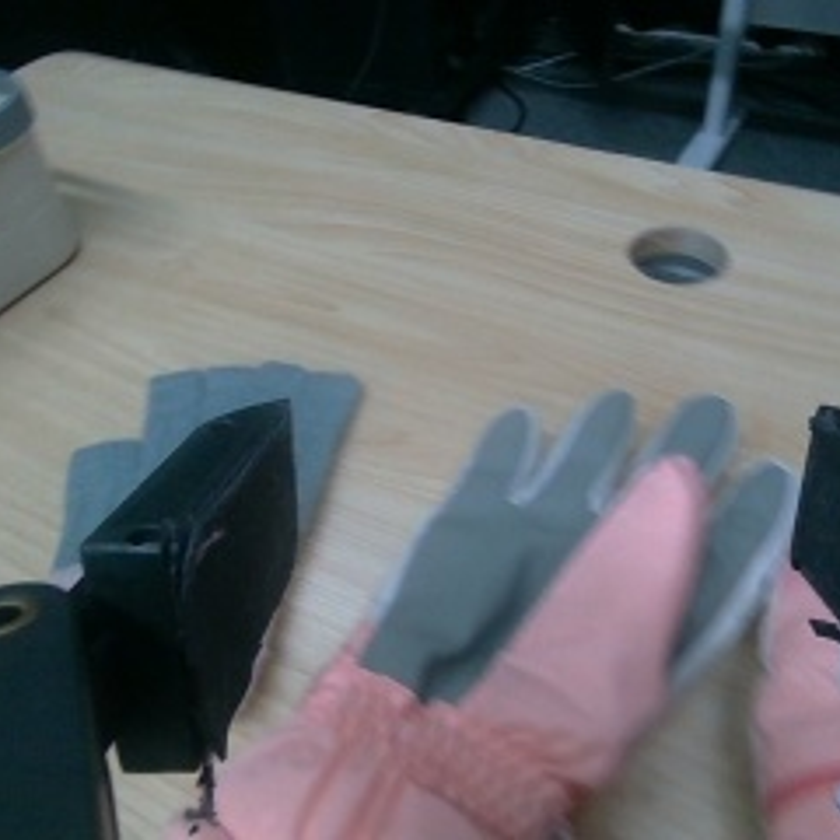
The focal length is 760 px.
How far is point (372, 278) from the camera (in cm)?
39.1
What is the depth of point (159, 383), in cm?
34.1
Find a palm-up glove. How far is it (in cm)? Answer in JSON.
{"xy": [579, 586], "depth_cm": 21.3}
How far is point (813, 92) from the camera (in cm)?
172.3
